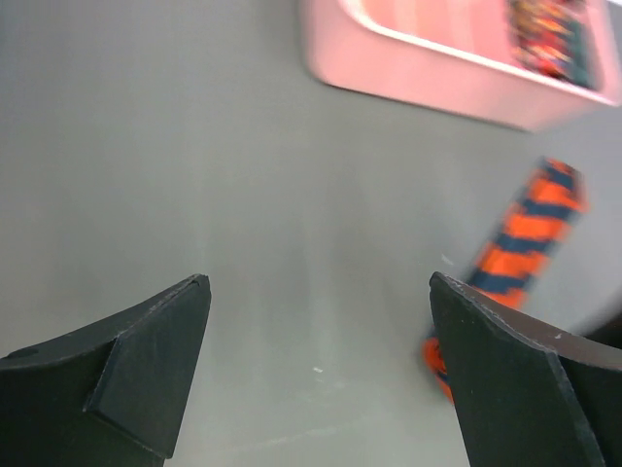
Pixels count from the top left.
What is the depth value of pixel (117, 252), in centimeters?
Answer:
23.9 cm
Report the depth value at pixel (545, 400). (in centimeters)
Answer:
7.3 cm
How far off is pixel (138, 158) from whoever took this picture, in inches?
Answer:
10.1 in
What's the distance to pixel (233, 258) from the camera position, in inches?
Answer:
10.6 in
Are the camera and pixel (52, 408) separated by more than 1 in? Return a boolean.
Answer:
true
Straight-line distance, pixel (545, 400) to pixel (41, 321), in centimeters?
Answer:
24.8 cm
